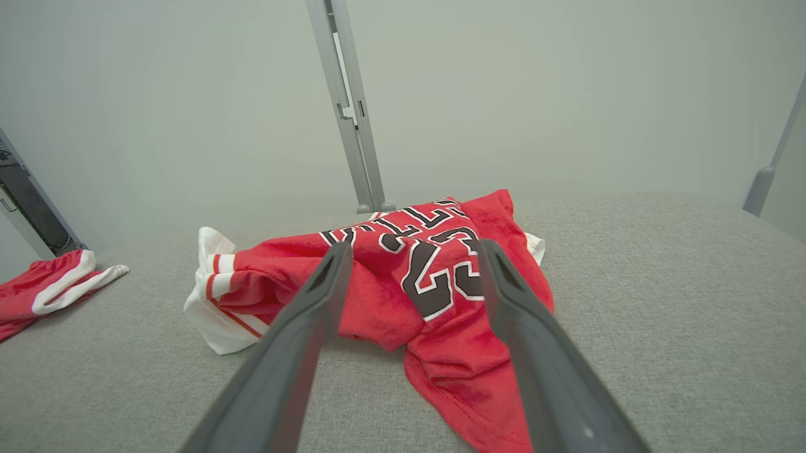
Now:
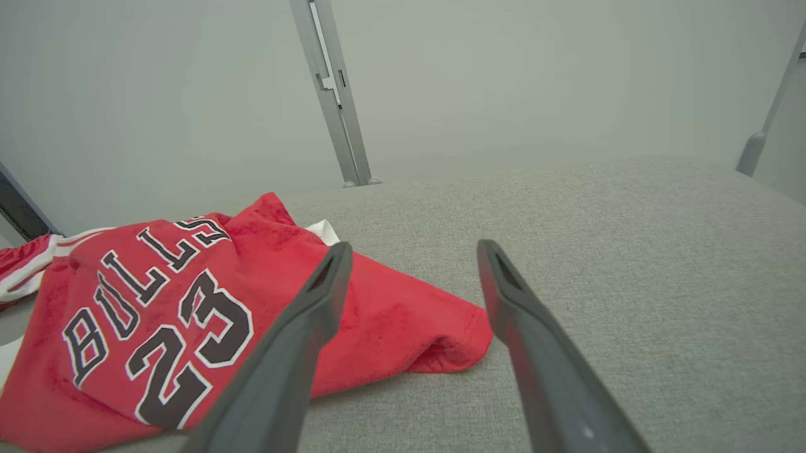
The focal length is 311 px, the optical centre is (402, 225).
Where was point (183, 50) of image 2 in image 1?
[213, 77]
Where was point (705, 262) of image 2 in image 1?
[709, 303]
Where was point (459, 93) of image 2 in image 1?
[472, 124]
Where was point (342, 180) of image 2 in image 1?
[357, 203]
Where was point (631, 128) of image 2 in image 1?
[640, 161]
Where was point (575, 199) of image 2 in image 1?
[585, 235]
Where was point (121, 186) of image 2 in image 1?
[144, 201]
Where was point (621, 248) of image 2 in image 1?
[629, 286]
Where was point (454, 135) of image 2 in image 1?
[467, 163]
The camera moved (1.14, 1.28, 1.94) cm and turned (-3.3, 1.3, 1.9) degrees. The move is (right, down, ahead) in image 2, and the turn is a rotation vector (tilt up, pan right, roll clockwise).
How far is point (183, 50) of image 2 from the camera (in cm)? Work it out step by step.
Same point in image 1: (213, 77)
Lens distortion: small
Corrected for the turn = (213, 77) rotated by (3.3, -1.3, -1.9) degrees = (192, 59)
Parallax in x = 192 − 183 = 9 px, too small to triangulate
Estimated depth ≈ 65.9 cm
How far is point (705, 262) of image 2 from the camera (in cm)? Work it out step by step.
Same point in image 1: (709, 303)
Lens distortion: too large to triangulate
Estimated depth ≈ 23.7 cm
